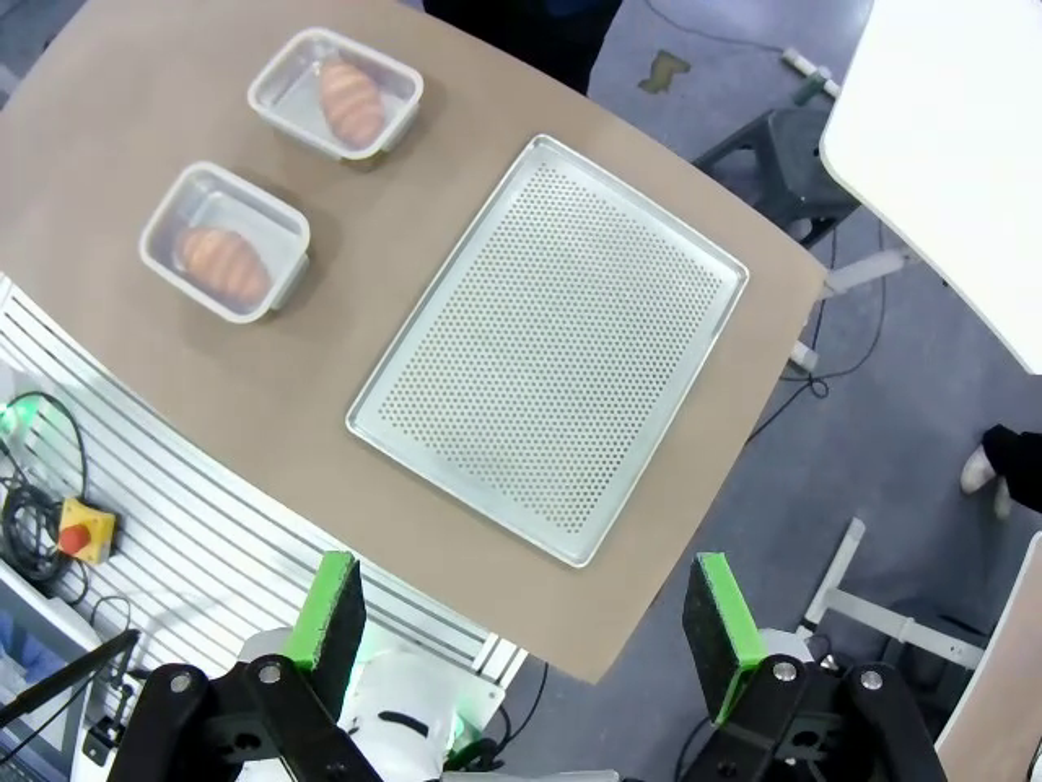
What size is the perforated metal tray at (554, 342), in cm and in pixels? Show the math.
Physical span ~ 40.7 cm
Edge pixels: (460, 500), (645, 199)
Span in the image = sqrt((645 - 460)**2 + (500 - 199)**2) = 353 px
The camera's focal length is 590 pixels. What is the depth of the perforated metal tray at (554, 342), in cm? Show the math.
Distance from the camera = focal length * physical span / span in the image = 590 * 40.7 / 353 = 68.0 cm
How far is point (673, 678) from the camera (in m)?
1.532
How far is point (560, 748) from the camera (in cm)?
149.1
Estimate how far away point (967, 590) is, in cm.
165.6
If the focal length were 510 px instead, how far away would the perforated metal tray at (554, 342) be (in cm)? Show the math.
Distance from the camera = focal length * physical span / span in the image = 510 * 40.7 / 353 = 58.8 cm
